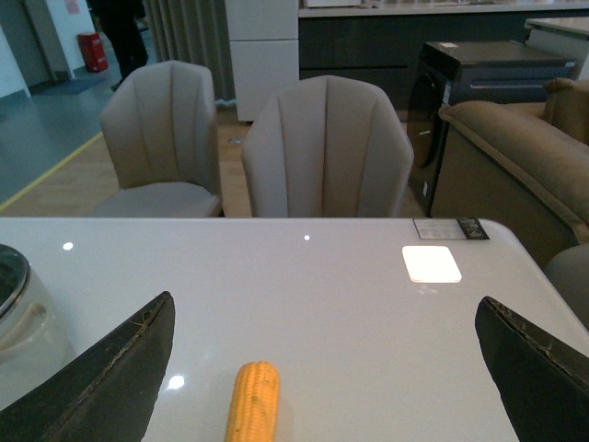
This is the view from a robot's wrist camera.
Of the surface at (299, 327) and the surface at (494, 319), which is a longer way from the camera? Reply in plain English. It's the surface at (299, 327).
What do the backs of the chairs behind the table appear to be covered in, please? They appear to be covered in a light grey fabric.
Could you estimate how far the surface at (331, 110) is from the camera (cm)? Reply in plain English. I'd estimate 99.8 cm.
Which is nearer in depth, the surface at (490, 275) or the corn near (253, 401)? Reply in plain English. The corn near (253, 401) is nearer the lens.
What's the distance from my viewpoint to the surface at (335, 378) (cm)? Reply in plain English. Its depth is about 45.9 cm.
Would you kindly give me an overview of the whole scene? The view looks across a pale table in an indoor room, with two dark gripper jaws reaching in from the sides. Upholstered chairs stand on the far side of the table, and a brown sofa is on the right. Cabinets and a dark front-loading appliance can be seen in the background.
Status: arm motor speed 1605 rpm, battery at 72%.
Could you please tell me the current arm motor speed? The arm motor speed is 1605 rpm.
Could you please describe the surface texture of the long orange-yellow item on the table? Its surface looks bumpy, with small kernel-like marks along its length.
